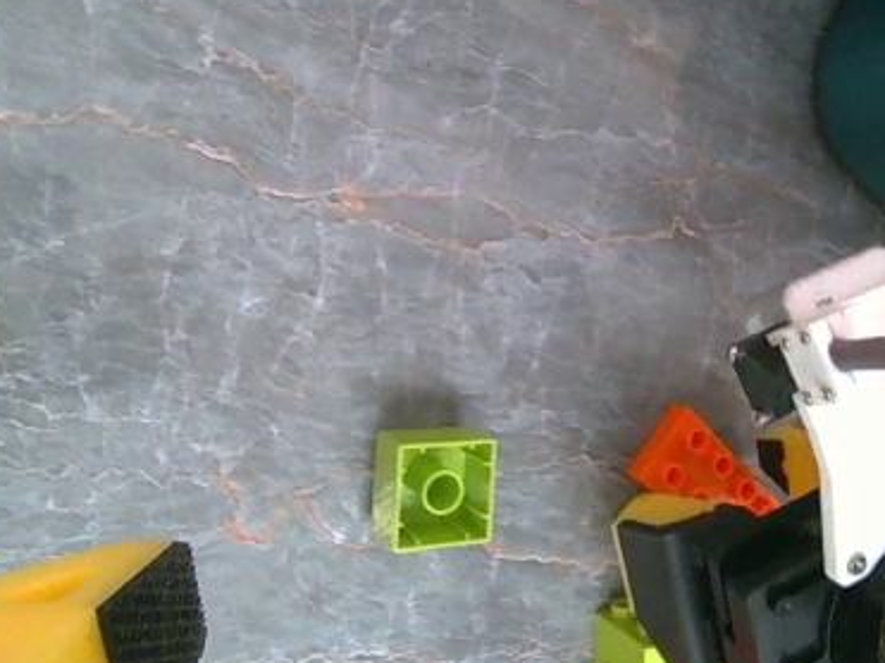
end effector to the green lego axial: 15.4 cm.
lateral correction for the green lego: Left.
